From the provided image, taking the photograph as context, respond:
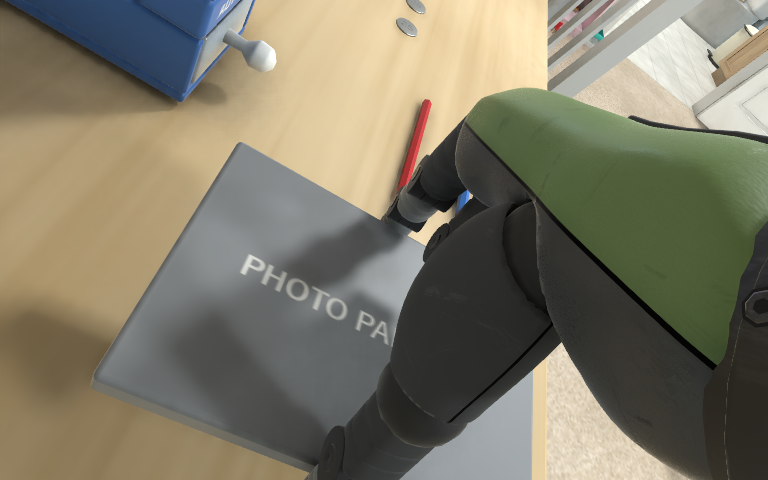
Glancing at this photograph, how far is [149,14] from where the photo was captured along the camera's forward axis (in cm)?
25.1

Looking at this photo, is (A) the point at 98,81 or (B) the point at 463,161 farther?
(A) the point at 98,81

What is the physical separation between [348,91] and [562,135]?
1.027ft

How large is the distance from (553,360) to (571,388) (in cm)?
9.1

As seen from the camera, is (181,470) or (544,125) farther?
(181,470)

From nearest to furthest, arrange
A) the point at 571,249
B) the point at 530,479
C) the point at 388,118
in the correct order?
the point at 571,249
the point at 530,479
the point at 388,118

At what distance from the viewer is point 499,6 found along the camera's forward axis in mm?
629

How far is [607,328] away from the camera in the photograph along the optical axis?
6.6cm

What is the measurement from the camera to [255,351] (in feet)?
0.506

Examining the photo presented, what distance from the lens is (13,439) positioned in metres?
0.181

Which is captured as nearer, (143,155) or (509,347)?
(509,347)

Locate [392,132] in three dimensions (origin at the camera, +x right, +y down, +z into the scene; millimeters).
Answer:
(7, -83, 386)

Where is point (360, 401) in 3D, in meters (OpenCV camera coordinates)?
(-0.008, 0.053, 0.164)

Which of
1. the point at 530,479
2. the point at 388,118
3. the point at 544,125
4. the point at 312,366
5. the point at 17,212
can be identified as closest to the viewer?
the point at 544,125

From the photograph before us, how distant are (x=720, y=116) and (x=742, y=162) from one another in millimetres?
4070

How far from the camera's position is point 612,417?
0.072 metres

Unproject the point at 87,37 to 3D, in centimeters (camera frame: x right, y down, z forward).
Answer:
(-15.8, -10.8, 26.9)

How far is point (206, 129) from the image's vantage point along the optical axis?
0.970 ft

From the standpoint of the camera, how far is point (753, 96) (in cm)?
323.8

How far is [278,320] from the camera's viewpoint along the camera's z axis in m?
0.163

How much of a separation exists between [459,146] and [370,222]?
0.274 ft

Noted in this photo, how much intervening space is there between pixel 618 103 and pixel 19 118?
3.075 m

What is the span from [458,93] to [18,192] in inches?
14.01
